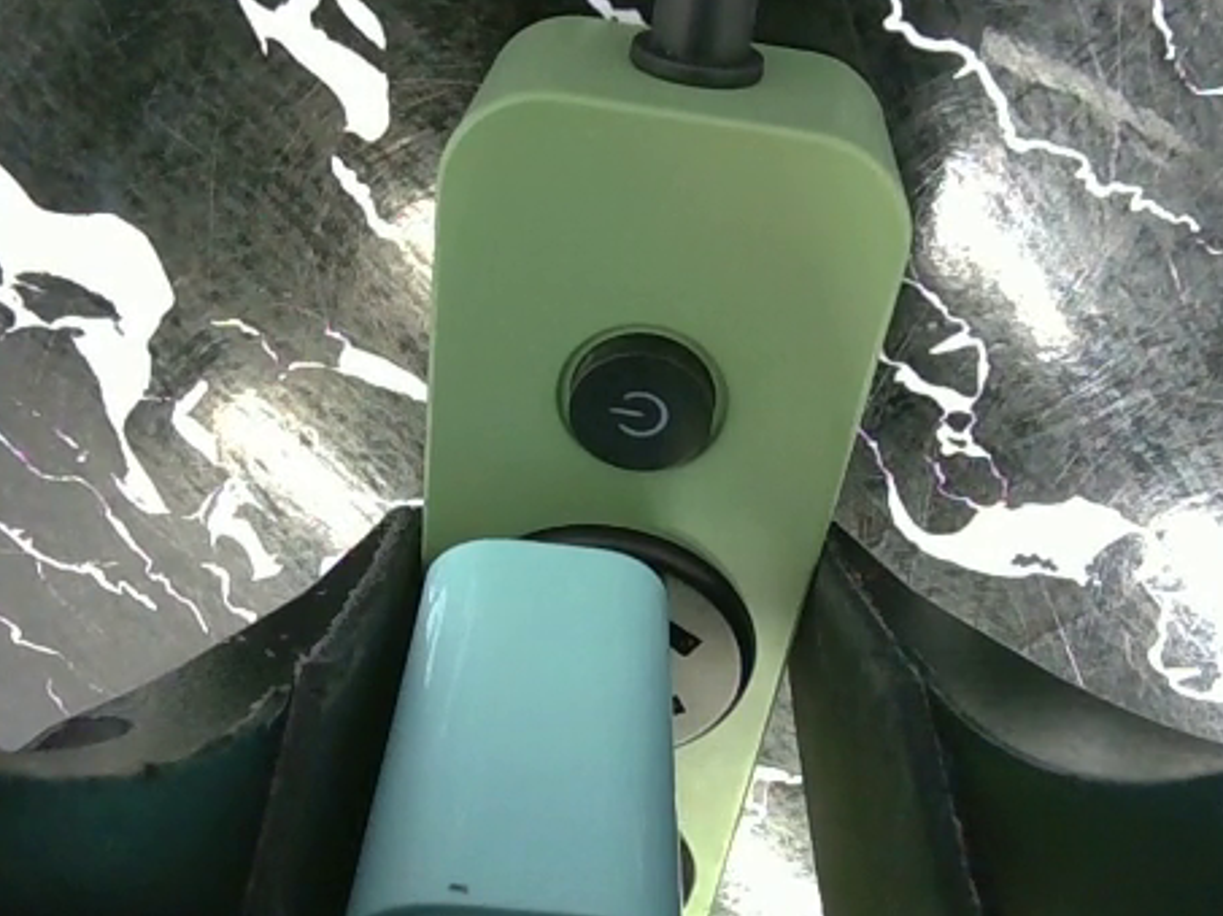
The physical width of the round power button comes out to 1.5 cm.
The distance from the socket located at (670, 263) to the round power button located at (641, 398) is 1.5 cm.
The socket located at (670, 263) lies at roughly 10.1 cm from the camera.
